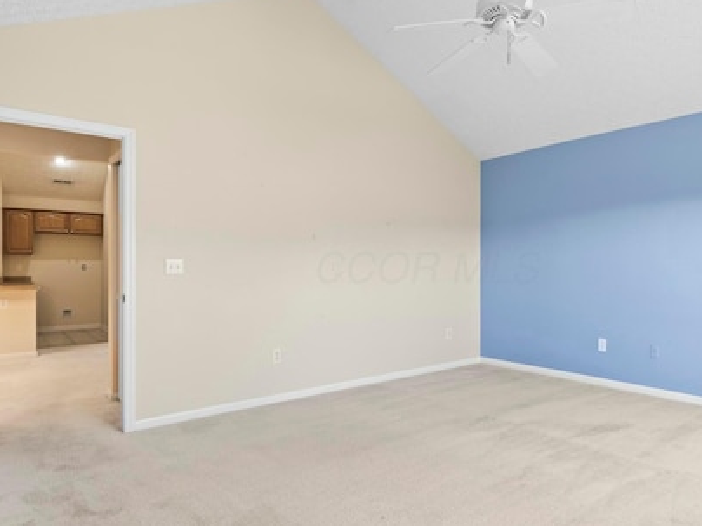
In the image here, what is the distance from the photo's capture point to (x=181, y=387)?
4036mm

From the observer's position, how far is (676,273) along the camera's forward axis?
4057mm

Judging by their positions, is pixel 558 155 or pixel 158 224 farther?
pixel 558 155

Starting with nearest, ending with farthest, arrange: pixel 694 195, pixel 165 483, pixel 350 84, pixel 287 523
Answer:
pixel 287 523, pixel 165 483, pixel 694 195, pixel 350 84

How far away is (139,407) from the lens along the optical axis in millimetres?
3866

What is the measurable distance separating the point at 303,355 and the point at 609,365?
287cm

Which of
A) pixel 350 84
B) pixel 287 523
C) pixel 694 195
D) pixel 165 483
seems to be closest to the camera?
pixel 287 523

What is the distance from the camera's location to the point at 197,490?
9.07 ft

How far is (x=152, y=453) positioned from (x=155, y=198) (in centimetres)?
175

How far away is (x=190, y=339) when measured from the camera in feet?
13.4

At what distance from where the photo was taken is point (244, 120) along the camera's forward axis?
4319 millimetres

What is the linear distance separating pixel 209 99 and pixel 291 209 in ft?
3.46

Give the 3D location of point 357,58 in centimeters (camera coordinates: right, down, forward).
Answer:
(9, -198, 500)

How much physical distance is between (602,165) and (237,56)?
3402 millimetres

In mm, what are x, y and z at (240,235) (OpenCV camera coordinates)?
(-856, -223, 4309)

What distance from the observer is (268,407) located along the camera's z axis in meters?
4.31

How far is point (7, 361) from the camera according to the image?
22.5ft

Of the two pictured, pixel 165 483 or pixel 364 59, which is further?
pixel 364 59

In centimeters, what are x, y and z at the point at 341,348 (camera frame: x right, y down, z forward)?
(-6, 80, 486)

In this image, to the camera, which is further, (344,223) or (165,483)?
(344,223)

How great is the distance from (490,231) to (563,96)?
187cm

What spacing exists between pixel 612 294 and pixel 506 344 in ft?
4.72

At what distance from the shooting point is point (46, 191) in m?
9.15
